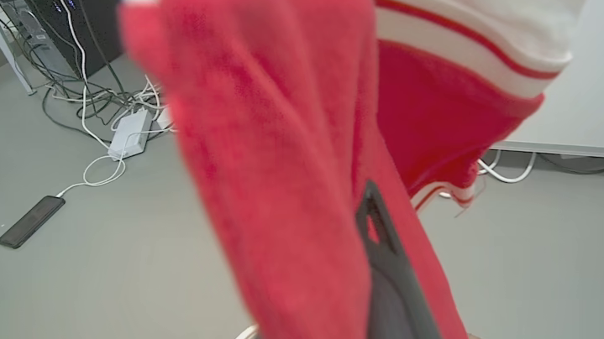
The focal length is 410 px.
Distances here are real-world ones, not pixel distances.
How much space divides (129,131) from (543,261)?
1.167 metres

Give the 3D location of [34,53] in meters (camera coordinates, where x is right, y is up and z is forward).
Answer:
(-1.080, 0.472, 1.767)

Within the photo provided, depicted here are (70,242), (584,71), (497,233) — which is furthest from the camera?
(70,242)

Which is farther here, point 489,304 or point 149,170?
point 149,170

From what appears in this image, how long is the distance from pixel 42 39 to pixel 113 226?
109.2cm

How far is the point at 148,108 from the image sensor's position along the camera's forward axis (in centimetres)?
138.9

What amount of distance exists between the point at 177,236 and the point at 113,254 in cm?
14.7

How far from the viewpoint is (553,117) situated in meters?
0.634

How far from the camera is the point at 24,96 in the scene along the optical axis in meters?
1.895

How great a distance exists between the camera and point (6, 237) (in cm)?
109.7

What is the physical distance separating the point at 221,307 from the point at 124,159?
0.662 meters

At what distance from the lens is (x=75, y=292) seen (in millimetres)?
879

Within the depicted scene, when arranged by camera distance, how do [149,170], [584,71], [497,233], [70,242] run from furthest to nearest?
[149,170]
[70,242]
[497,233]
[584,71]

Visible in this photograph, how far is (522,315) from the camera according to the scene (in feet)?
1.809

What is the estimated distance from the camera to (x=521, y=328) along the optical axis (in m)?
0.539

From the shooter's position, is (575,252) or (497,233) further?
(497,233)

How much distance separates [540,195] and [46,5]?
1784 mm

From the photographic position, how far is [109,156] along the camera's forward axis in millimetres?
1246

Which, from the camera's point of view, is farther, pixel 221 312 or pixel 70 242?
pixel 70 242

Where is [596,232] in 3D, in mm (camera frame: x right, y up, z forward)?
(469, -102, 602)

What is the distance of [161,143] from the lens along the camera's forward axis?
1.225 metres

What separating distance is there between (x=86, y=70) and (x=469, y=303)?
1714 mm

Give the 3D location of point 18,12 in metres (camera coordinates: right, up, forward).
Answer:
(-1.066, 0.594, 1.637)
